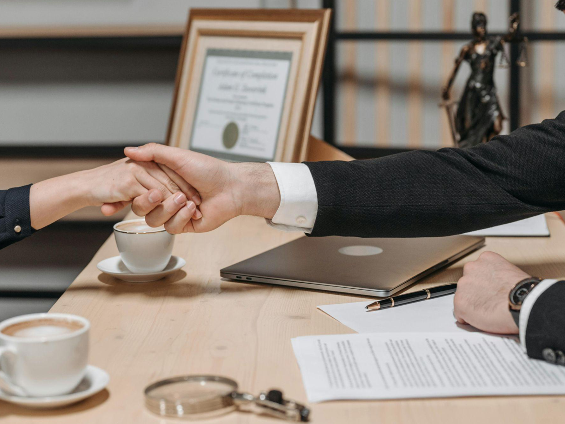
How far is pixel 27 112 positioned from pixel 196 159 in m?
1.46

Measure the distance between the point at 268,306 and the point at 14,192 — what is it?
47 centimetres

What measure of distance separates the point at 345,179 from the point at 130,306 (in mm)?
391

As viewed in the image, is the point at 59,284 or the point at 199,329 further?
the point at 59,284

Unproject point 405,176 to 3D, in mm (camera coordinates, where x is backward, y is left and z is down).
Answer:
(-1088, -206, -59)

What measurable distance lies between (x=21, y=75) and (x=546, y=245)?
5.97ft

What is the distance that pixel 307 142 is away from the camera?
1.59 metres

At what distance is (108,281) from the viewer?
1.05 m

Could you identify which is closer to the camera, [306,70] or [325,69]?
[306,70]

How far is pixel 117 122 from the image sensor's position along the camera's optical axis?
2.28 metres

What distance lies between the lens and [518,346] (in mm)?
758

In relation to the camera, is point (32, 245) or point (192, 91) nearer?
point (192, 91)

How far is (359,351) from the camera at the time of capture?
0.73 metres

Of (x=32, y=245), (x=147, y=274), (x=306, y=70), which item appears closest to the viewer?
(x=147, y=274)

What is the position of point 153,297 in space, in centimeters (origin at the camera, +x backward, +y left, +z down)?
(-96, 19, 13)

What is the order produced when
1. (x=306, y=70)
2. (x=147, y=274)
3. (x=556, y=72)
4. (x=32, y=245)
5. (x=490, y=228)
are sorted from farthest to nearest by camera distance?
1. (x=32, y=245)
2. (x=556, y=72)
3. (x=306, y=70)
4. (x=490, y=228)
5. (x=147, y=274)

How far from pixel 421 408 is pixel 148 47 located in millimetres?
1834

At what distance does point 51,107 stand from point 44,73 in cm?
12

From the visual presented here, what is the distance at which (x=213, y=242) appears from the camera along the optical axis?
4.21ft

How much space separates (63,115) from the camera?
2291 millimetres

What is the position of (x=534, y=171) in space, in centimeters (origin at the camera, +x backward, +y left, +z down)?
(-112, -44, -7)

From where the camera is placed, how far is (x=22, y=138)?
7.60ft

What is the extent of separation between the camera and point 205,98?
175cm
